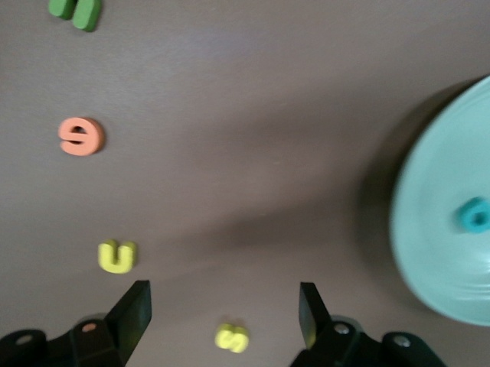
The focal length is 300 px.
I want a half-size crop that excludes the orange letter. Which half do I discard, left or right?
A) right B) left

B

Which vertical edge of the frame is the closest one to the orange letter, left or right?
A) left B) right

A

